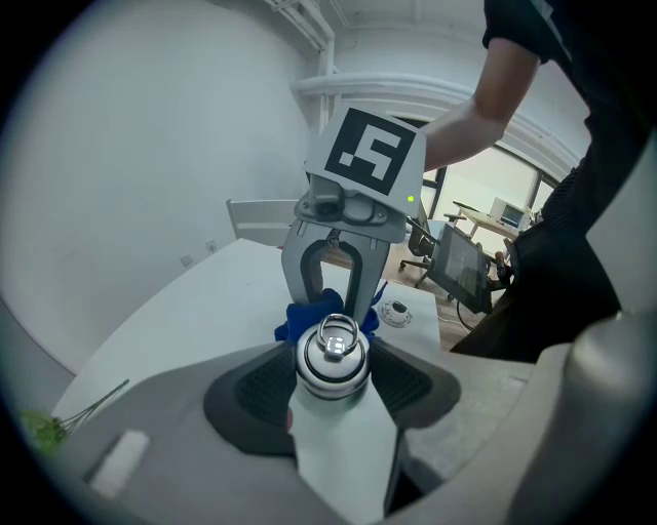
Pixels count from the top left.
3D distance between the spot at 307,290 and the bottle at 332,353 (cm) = 7.9
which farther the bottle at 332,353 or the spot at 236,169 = spot at 236,169
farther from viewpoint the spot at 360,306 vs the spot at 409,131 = spot at 360,306
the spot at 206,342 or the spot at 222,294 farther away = spot at 222,294
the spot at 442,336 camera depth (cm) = 106.6
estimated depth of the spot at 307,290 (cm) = 15.3
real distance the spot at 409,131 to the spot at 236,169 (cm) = 155.0
